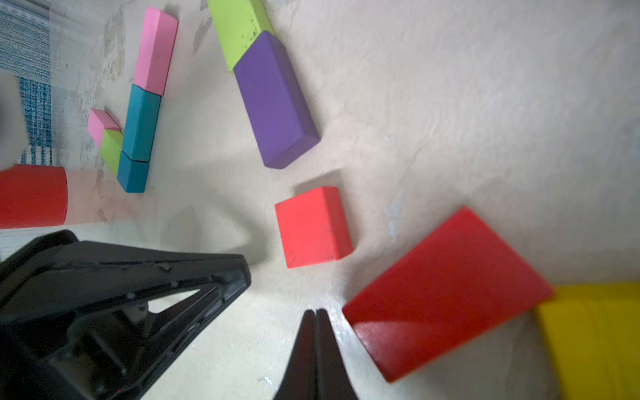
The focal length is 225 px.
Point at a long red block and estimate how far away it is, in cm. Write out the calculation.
Position in the image: (446, 294)
Edge pixels: (364, 347), (512, 248)
Apparent size = √((512 − 364)² + (347 − 248)²) = 178 px
True size ≈ 6.0 cm
Distance from the camera = focal length × true size / apparent size = 225 × 6.0 / 178 = 7.6 cm
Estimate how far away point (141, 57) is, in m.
0.20
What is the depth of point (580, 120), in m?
0.07
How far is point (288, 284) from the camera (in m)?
0.13
